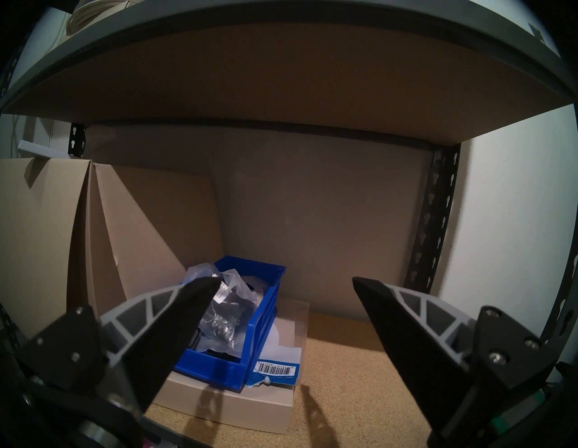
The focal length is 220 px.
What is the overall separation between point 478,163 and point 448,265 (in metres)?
0.21

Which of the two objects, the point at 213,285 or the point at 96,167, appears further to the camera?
the point at 96,167

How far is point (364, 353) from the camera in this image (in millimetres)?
341

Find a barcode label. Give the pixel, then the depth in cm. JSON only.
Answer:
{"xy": [275, 370], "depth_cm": 22.9}

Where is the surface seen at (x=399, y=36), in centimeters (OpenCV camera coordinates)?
(7.1, -11.9, 11.7)

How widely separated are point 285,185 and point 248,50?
0.940 ft

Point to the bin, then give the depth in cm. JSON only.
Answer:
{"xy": [250, 331], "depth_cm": 19.2}

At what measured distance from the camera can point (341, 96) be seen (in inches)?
9.54

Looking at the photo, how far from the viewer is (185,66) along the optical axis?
19.6 cm

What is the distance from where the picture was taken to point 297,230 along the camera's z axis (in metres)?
0.45

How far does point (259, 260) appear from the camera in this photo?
476mm

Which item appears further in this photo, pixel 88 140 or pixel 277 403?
pixel 88 140

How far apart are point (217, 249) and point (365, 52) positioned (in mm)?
385

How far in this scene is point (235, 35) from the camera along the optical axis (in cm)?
14.1

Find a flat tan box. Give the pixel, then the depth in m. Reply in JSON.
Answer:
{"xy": [231, 406], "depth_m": 0.192}

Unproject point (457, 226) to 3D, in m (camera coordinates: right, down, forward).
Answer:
(0.335, 0.007, 0.396)

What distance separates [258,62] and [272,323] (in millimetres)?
329

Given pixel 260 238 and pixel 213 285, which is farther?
pixel 260 238

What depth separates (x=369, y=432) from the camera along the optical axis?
0.20 m

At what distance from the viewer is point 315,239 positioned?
0.45m
